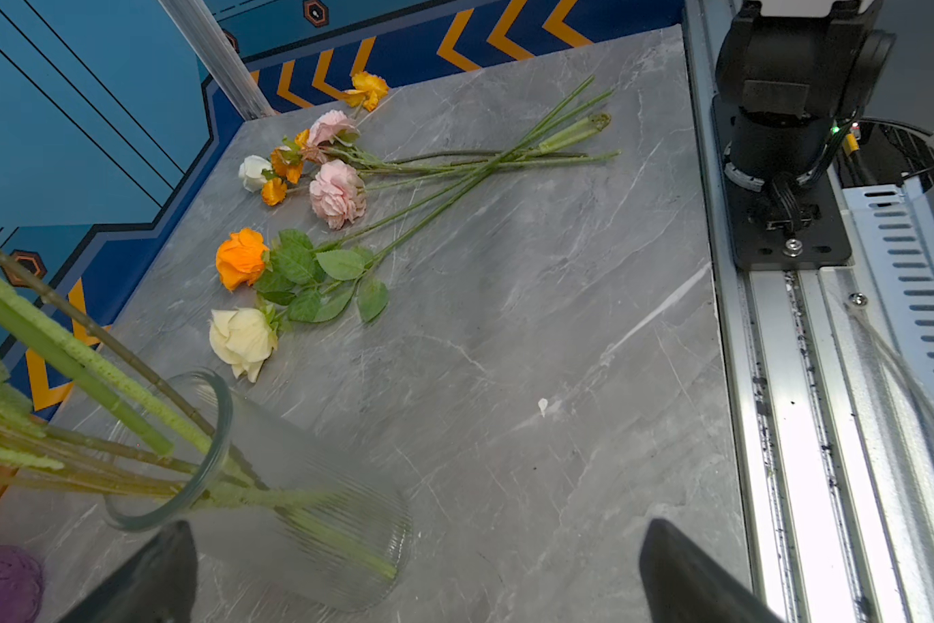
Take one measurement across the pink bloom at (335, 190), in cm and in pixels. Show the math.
True size ≈ 7.3 cm
Opposite edges: (323, 165), (351, 221)
Size in pixels = √((351 - 323)² + (221 - 165)²) = 63 px
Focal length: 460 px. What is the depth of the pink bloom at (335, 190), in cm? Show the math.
Depth = focal length · true size / size in pixels = 460 · 7.3 / 63 = 53.3 cm
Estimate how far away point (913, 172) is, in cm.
35.0
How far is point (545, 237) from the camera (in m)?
0.446
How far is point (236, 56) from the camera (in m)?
0.826
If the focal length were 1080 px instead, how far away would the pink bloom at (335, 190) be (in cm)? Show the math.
Depth = focal length · true size / size in pixels = 1080 · 7.3 / 63 = 125.1 cm
